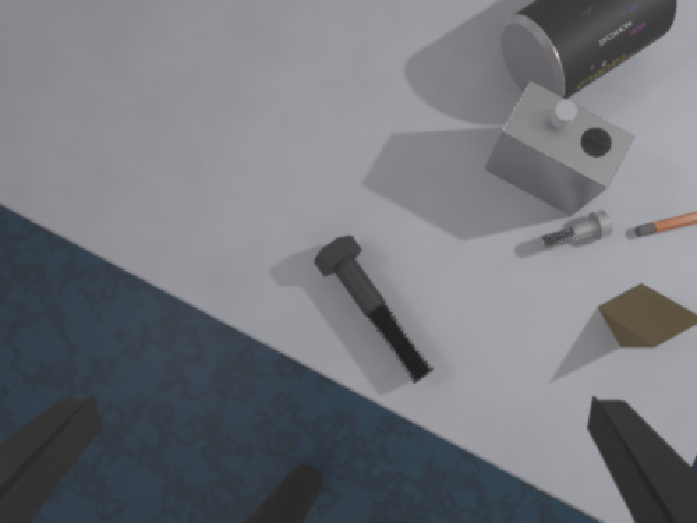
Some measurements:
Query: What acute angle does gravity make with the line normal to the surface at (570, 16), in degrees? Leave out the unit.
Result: 3
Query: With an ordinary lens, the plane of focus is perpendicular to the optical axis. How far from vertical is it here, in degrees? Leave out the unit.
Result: 79
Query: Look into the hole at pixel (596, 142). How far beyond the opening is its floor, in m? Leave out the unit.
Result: 0.02
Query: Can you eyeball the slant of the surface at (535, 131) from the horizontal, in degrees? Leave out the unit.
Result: 0
